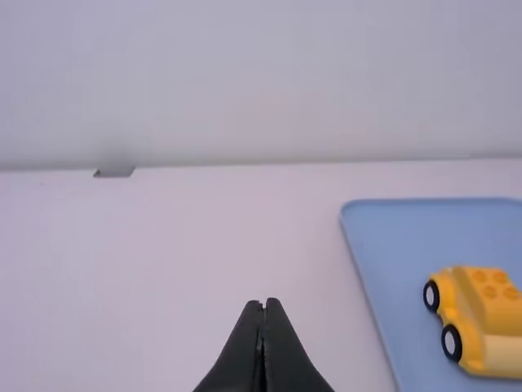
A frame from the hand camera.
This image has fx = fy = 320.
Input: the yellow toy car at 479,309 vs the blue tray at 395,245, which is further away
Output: The blue tray sits farther back.
